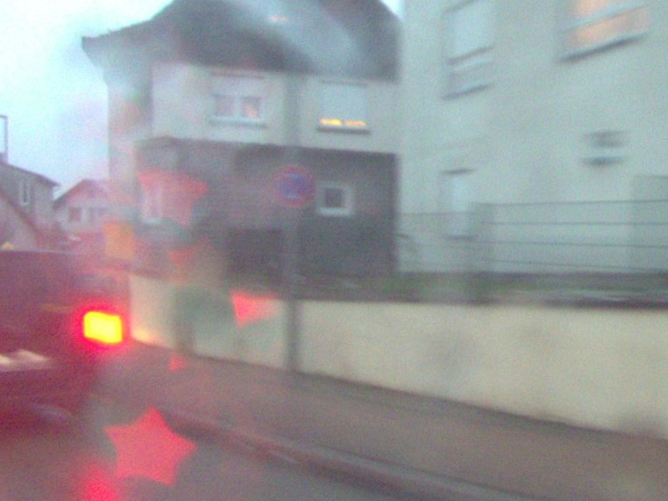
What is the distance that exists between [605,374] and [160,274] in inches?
461

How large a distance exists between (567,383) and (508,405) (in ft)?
3.02

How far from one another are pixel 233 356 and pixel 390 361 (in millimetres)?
4821

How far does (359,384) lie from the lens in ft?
35.8

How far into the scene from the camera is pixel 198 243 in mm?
17300

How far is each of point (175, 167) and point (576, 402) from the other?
11.4 meters

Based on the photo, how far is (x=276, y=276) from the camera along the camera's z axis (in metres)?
14.0

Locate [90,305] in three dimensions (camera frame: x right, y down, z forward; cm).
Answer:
(-222, 51, 846)

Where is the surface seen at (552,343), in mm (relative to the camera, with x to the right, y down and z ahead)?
(2075, 856, 7744)

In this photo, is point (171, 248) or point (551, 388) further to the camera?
point (171, 248)

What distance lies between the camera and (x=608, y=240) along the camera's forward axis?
1009 centimetres

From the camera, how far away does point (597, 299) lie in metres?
8.12

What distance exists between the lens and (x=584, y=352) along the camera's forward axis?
7.34 metres

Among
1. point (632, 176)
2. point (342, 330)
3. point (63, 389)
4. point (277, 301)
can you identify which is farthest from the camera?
point (277, 301)

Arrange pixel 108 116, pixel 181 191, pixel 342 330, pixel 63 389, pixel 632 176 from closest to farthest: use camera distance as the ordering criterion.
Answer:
pixel 63 389
pixel 632 176
pixel 342 330
pixel 181 191
pixel 108 116

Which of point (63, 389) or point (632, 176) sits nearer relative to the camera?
point (63, 389)

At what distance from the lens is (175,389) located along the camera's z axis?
12.4m

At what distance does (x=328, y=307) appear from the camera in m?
11.9

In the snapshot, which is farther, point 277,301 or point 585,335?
point 277,301

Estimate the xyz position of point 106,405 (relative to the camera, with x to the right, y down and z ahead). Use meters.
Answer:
(-2.08, 1.43, 8.40)

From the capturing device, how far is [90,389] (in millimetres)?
8274

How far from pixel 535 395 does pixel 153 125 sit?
18835 millimetres

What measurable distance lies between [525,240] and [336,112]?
14.5 metres
